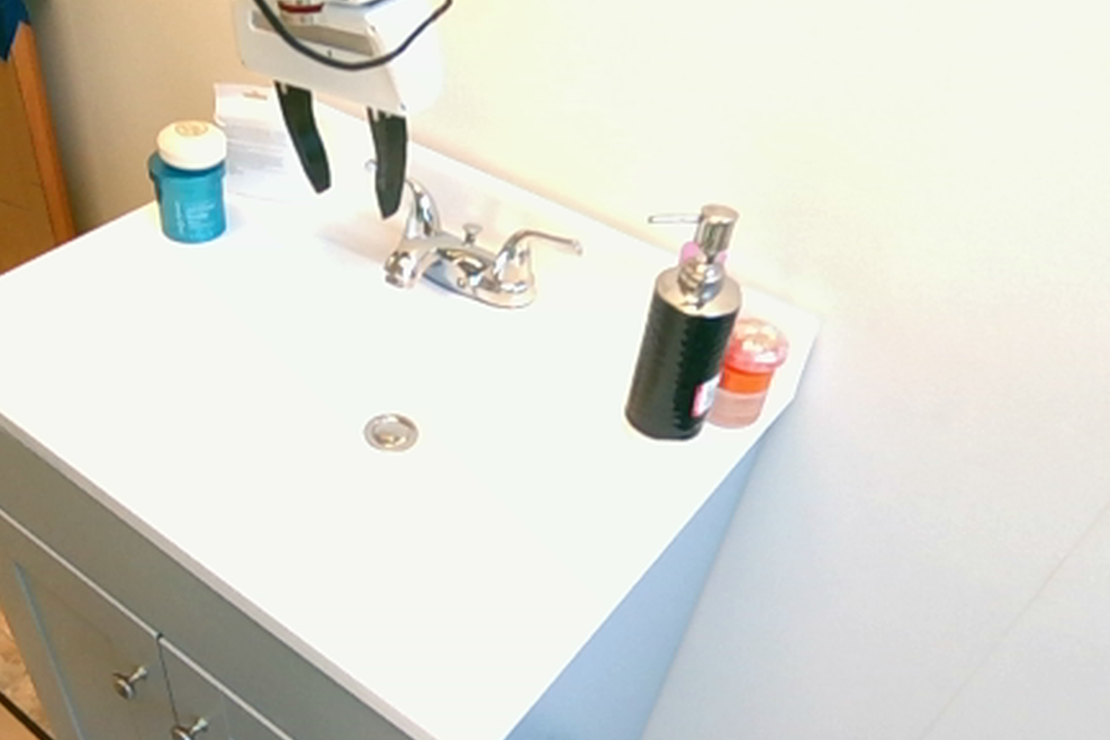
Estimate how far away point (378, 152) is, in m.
0.757
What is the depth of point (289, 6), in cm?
70.8
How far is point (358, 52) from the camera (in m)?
0.702
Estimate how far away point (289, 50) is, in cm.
75.7
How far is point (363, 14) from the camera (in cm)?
66.4
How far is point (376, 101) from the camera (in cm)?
71.6
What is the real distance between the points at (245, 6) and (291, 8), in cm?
7.9
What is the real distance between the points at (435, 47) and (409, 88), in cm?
3.4
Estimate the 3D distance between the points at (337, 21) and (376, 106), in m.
0.062
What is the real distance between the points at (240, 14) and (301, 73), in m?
0.074
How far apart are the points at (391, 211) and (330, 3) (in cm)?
16.4
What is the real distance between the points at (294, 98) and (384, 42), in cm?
15.0
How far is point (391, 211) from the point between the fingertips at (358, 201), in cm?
4.8
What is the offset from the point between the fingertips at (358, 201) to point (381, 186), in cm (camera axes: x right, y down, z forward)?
2.0, 0.3, -5.3
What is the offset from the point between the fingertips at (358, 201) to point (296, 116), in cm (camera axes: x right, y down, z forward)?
-4.8, -6.2, -2.1
